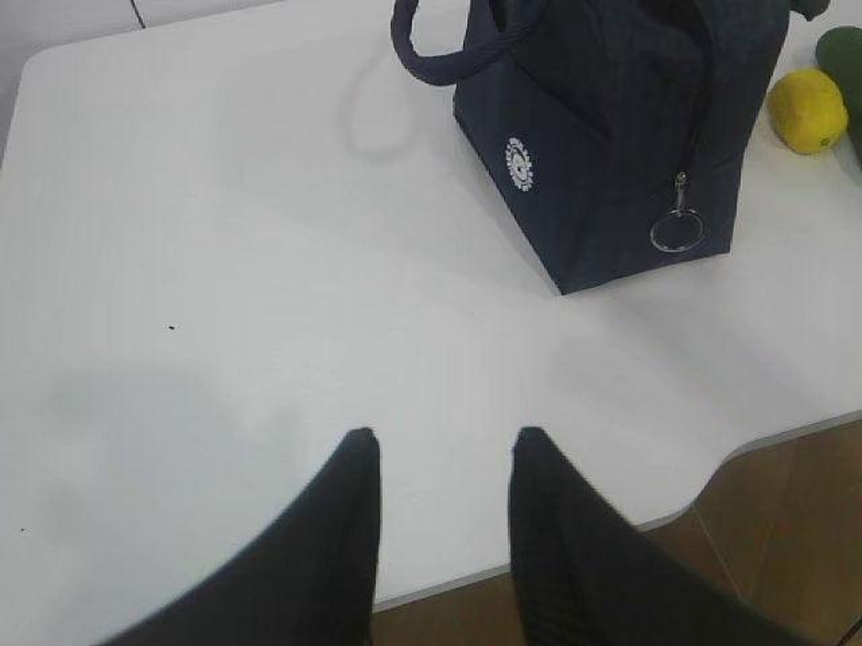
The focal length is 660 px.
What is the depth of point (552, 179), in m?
0.396
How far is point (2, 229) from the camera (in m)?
0.499
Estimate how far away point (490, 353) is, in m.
0.413
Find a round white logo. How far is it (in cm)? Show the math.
Pixel: (519, 162)
Edges: (514, 137), (524, 191)
Size in pixels = √((524 - 514)² + (191 - 137)²) = 55 px
Physical size ≈ 3.5 cm
Distance from the camera = focal length · physical size / size in pixels = 660 · 3.5 / 55 = 42.0 cm
